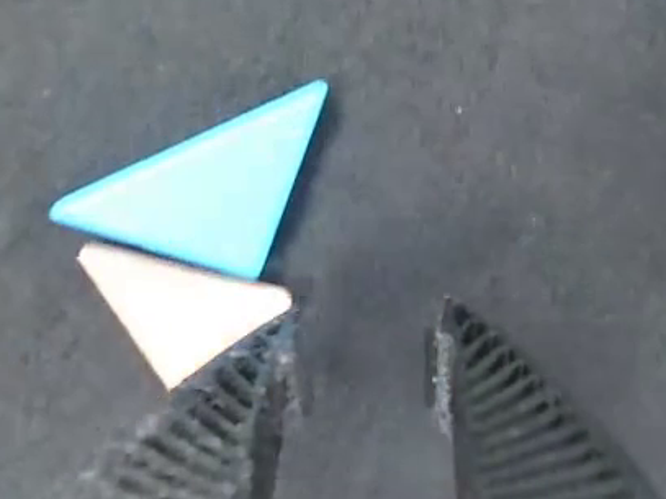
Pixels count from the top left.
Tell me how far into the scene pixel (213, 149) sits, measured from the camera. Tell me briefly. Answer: The camera sees pixel (213, 149) at a depth of 120 millimeters.
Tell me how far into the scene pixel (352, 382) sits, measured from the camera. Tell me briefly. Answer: The camera sees pixel (352, 382) at a depth of 143 millimeters.
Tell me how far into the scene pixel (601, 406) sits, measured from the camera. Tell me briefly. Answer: The camera sees pixel (601, 406) at a depth of 152 millimeters.
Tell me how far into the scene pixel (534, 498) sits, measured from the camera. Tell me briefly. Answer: The camera sees pixel (534, 498) at a depth of 86 millimeters.
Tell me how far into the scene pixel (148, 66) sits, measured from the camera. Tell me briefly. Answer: The camera sees pixel (148, 66) at a depth of 123 millimeters.
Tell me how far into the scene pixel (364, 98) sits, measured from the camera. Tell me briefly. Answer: The camera sees pixel (364, 98) at a depth of 129 millimeters.
